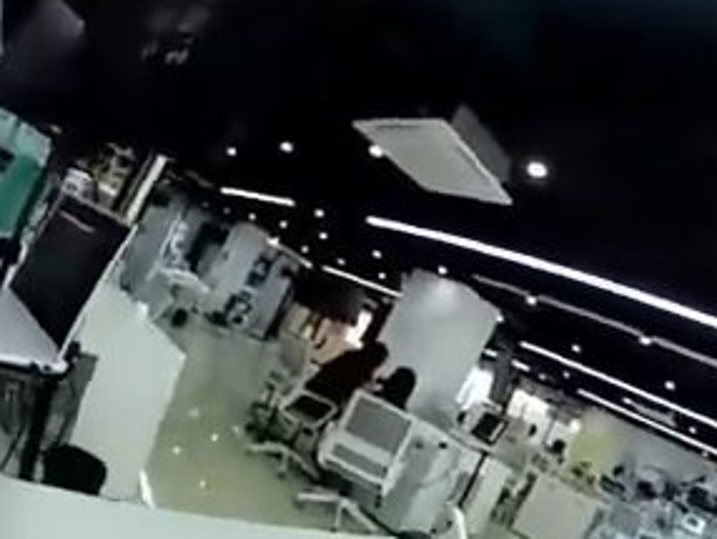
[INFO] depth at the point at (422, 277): 549 centimeters
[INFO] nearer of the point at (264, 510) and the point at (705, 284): the point at (264, 510)
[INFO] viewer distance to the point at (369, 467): 316 centimeters
